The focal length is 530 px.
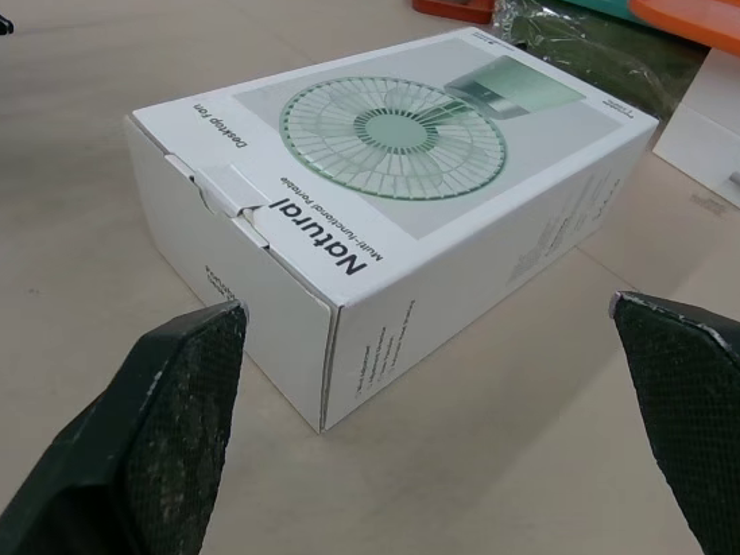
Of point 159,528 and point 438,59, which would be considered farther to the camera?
point 438,59

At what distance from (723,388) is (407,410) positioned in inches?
7.07

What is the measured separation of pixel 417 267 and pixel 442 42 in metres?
0.213

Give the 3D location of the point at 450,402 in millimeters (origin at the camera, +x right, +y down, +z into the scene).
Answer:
(37, 57, 243)

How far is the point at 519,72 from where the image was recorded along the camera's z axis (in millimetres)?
316

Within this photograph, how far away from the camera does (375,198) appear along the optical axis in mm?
213

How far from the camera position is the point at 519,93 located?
0.295 metres

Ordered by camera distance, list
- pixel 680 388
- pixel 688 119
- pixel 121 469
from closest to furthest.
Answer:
pixel 121 469, pixel 680 388, pixel 688 119

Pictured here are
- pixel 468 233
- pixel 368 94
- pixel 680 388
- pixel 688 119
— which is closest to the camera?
pixel 680 388

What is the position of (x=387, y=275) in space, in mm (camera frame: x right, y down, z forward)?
(6, -1, 182)

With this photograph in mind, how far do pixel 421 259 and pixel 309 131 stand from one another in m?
0.093

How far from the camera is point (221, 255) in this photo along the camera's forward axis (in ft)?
0.723

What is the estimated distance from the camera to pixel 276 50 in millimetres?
480

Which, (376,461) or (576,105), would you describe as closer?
(376,461)

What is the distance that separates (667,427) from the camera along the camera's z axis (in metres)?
0.081

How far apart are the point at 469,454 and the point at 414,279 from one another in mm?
85

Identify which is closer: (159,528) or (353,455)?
(159,528)

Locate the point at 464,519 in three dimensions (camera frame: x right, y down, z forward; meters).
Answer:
(0.037, 0.094, 0.205)

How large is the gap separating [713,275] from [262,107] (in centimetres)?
29.6

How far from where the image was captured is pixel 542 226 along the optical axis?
261mm

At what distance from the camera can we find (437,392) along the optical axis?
24.7cm

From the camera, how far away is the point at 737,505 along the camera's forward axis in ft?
0.215
